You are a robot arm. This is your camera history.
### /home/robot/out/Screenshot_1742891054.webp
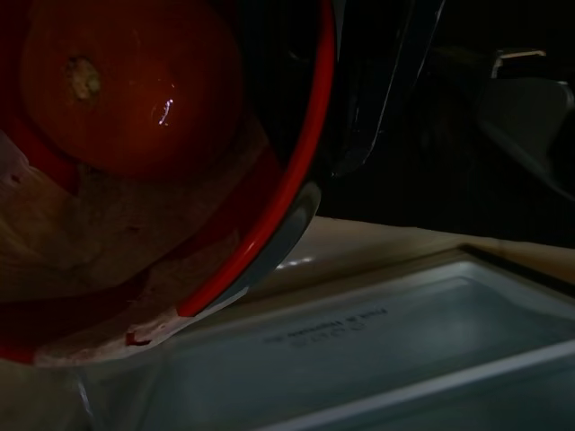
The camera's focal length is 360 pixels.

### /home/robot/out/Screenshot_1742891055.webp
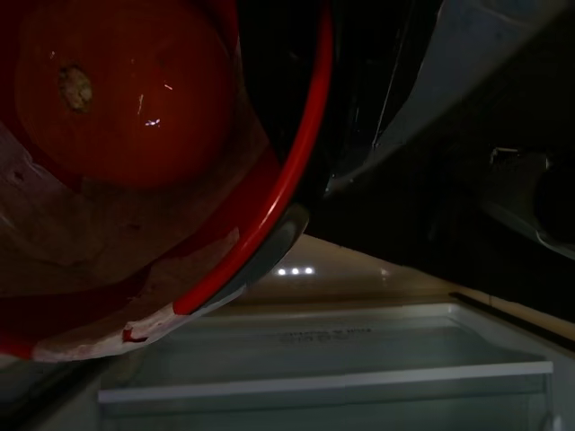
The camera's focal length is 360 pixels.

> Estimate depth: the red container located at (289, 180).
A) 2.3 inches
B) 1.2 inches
A
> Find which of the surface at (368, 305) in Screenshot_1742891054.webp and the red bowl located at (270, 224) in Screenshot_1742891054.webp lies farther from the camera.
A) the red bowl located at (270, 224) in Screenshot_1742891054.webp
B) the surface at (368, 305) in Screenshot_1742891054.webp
B
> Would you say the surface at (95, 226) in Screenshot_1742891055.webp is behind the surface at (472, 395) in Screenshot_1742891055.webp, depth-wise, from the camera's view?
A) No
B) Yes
A
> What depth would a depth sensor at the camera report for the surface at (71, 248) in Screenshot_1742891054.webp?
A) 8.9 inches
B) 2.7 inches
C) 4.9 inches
C
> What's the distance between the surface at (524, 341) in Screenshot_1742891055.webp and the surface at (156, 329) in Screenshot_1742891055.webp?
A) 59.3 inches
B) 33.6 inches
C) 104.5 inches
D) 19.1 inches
D
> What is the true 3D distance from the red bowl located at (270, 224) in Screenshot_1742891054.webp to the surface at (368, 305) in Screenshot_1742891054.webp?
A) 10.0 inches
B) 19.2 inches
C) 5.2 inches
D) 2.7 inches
B
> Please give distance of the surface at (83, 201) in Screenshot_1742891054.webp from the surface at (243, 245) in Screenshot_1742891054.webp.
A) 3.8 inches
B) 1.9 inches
A
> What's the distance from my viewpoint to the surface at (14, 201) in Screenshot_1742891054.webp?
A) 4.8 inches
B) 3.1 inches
A
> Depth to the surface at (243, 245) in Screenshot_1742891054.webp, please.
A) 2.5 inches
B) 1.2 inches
A
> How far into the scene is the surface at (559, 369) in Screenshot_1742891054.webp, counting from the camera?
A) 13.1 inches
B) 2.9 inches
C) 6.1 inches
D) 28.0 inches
A
